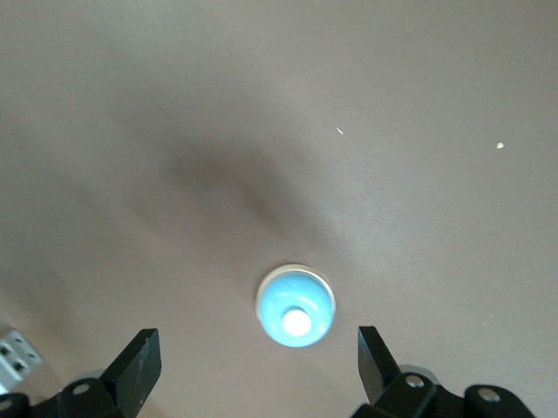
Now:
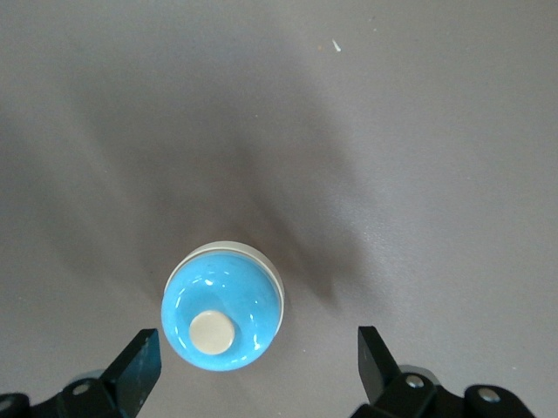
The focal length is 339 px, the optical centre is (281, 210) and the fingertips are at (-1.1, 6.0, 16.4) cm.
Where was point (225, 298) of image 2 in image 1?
[299, 301]
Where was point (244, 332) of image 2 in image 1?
[314, 319]
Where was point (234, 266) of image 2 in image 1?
[298, 280]
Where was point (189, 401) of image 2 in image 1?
[281, 372]
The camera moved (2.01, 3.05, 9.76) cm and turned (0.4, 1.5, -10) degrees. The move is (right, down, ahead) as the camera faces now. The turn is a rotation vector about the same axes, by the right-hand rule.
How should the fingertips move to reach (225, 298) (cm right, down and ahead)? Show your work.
In image 1: (299, 301)
Lens distortion: small
With the camera's turn undone = (299, 301) rotated by (-0.4, -1.5, 10) degrees = (274, 304)
Shift in x = 274 - 225 = 49 px
Pixels from centre = 274 - 281 = -7 px
Depth = (focal length · move right - pixels from centre · move ahead) / shift = (339 · 2.01 - (-7) · 9.76) / 49 = (681.39 - (-68.32)) / 49 = 749.71 / 49 = 15.3 cm
Right of the camera = (x - centre x) · depth / focal length = (225 - 281) · 15.3 / 339 = -2.5 cm
Down from the camera = (y - centre y) · depth / focal length = (298 - 210) · 15.3 / 339 = 4.0 cm
From the fingertips = (right, down, depth) - fingertips = (-2.5, 4.0, 15.3) - (-1.1, 6.0, 16.4) = (-1.4, -2.0, -1.1) cm
Between the fingers? no
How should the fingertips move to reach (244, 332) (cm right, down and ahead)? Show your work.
In image 1: (314, 319)
Lens distortion: small
With the camera's turn undone = (314, 319) rotated by (-0.4, -1.5, 10) degrees = (286, 325)
Shift in x = 286 - 244 = 42 px
Pixels from centre = 286 - 281 = 5 px
Depth = (focal length · move right - pixels from centre · move ahead) / shift = (339 · 2.01 - 5 · 9.76) / 42 = (681.39 - 48.8) / 42 = 632.59 / 42 = 15.1 cm
Right of the camera = (x - centre x) · depth / focal length = (244 - 281) · 15.1 / 339 = -1.6 cm
Down from the camera = (y - centre y) · depth / focal length = (332 - 210) · 15.1 / 339 = 5.4 cm
From the fingertips = (right, down, depth) - fingertips = (-1.6, 5.4, 15.1) - (-1.1, 6.0, 16.4) = (-0.5, -0.6, -1.3) cm
Between the fingers? yes
